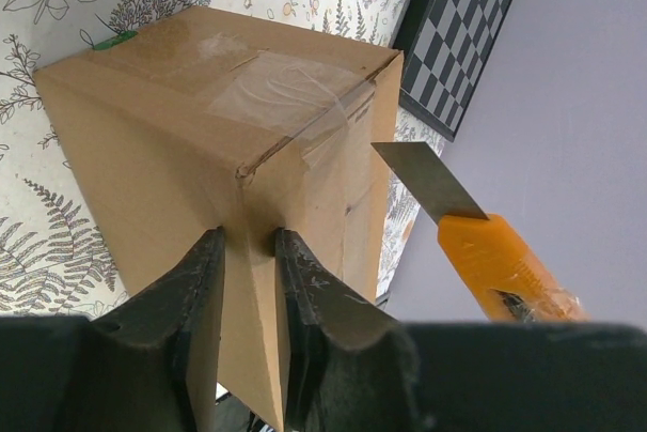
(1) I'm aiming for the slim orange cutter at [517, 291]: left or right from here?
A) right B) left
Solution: A)
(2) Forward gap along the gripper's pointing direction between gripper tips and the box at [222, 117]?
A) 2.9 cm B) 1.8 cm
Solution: A)
